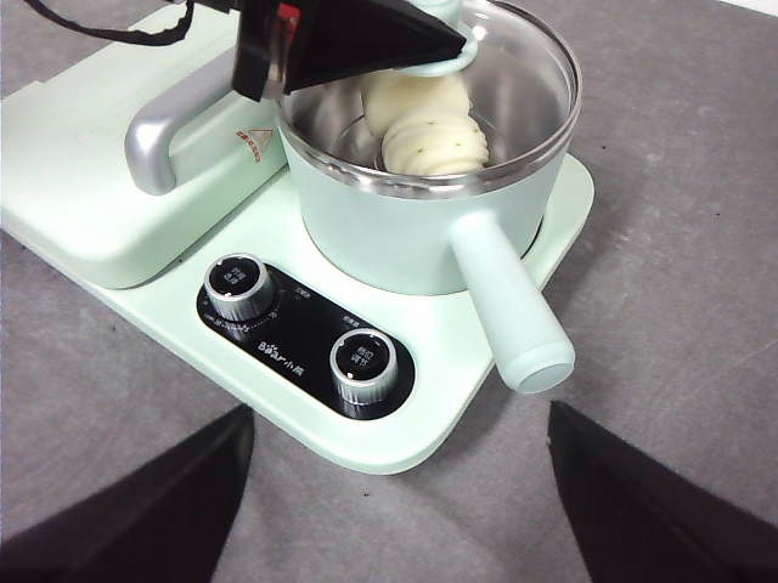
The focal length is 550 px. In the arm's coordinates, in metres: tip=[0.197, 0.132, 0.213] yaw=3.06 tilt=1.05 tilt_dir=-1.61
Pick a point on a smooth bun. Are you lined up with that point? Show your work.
Smooth bun: pixel (392, 97)
Where the gripper would land if lowered straight down: below the image
Gap right in the image ≈ -0.010 m
Gap up in the image ≈ 0.225 m
Image right, in the arm's axes = (cos(yaw), sin(yaw)) = (cos(3.06), sin(3.06)) = (-0.997, 0.082)
Image up, in the arm's axes = (-sin(yaw), cos(yaw)) = (-0.082, -0.997)
Move = gap right × image right + gap up × image up = -0.010 × (-0.997, 0.082) + 0.225 × (-0.082, -0.997) = (-0.008, -0.225) m
Target = tip + move = (0.197, 0.132) + (-0.008, -0.225) = (0.189, -0.093) m
Distance to move = √((-0.008)² + (-0.225)²) = 0.225 m
Lined up (within 0.02 m)? 0.225 ≥ 0.02, so no
